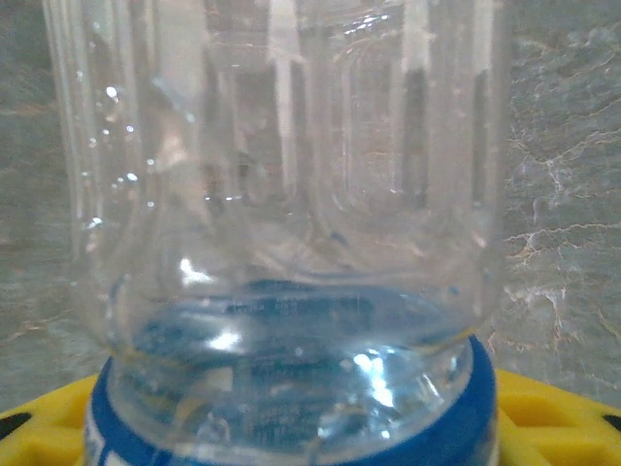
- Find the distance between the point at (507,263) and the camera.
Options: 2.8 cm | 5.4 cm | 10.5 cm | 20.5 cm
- 20.5 cm
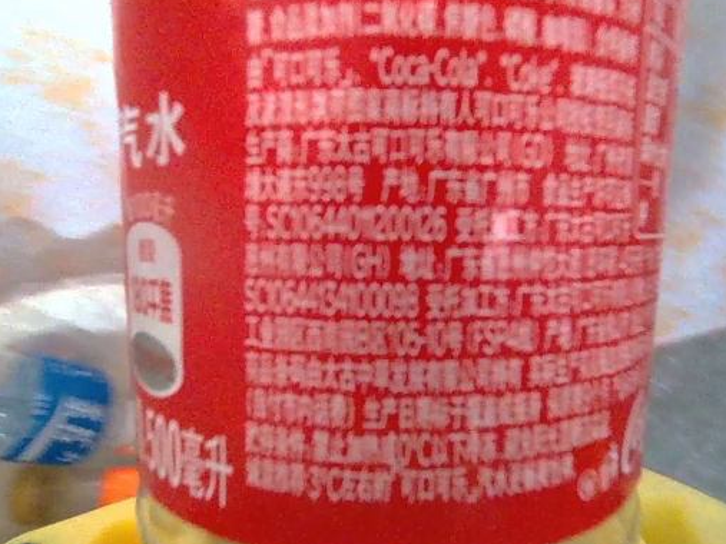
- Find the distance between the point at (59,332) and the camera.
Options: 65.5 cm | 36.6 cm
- 36.6 cm
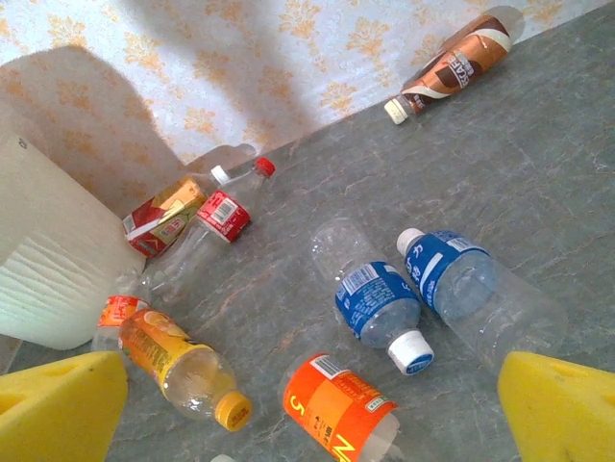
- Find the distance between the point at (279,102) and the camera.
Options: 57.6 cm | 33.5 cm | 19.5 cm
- 57.6 cm
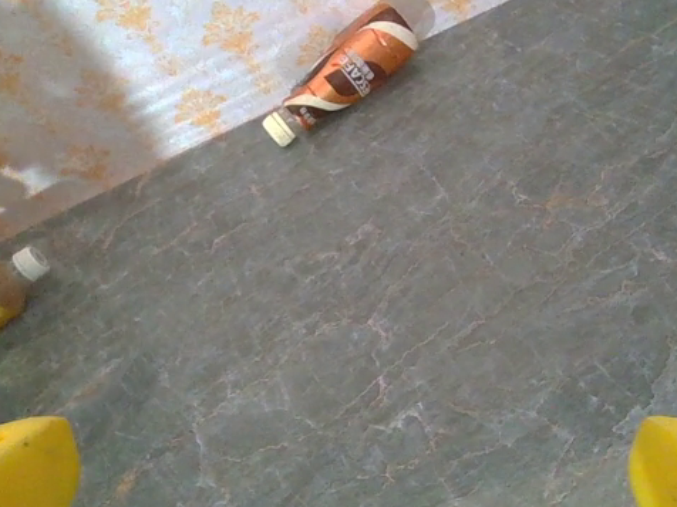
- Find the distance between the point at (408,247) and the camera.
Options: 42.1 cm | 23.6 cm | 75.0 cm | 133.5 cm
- 42.1 cm
